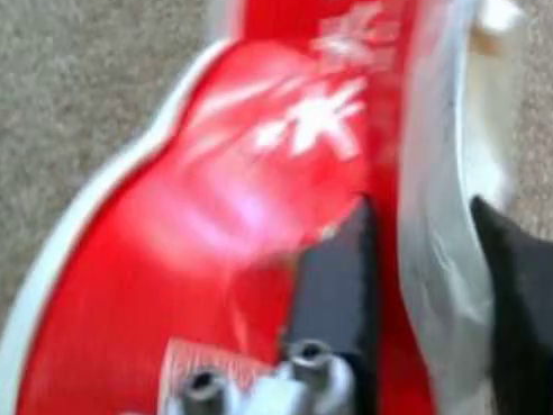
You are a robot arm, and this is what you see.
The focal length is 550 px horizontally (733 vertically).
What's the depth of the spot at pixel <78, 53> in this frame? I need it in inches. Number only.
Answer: 7.3
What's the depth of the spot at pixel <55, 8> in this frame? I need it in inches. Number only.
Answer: 7.7
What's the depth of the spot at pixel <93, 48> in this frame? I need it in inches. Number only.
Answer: 7.4
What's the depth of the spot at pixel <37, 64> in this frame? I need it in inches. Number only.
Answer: 7.1
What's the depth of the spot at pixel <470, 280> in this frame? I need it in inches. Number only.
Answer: 4.1
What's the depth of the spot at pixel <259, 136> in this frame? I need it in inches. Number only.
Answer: 5.6
